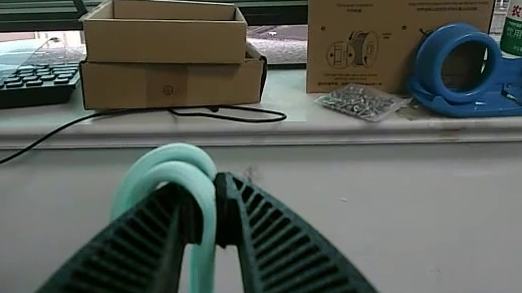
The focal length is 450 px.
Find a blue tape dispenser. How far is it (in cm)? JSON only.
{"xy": [516, 87], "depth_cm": 50.3}
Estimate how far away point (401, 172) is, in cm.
47.2
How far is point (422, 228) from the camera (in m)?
0.497
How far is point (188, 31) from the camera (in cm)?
46.0
